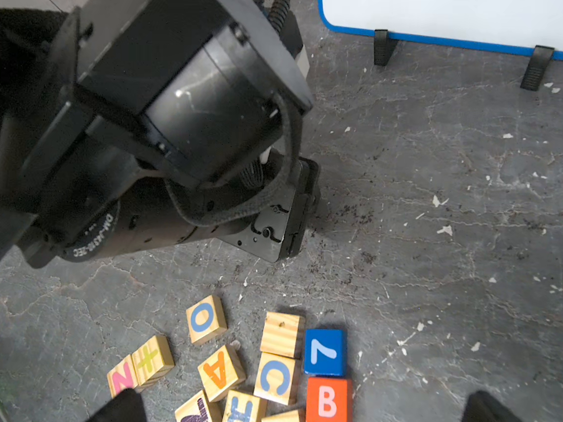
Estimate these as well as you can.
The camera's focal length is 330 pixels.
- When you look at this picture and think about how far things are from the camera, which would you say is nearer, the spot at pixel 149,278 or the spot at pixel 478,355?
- the spot at pixel 478,355
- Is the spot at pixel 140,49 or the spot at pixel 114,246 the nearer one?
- the spot at pixel 140,49
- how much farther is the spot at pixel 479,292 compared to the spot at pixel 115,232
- 93 millimetres
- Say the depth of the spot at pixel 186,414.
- 272 millimetres
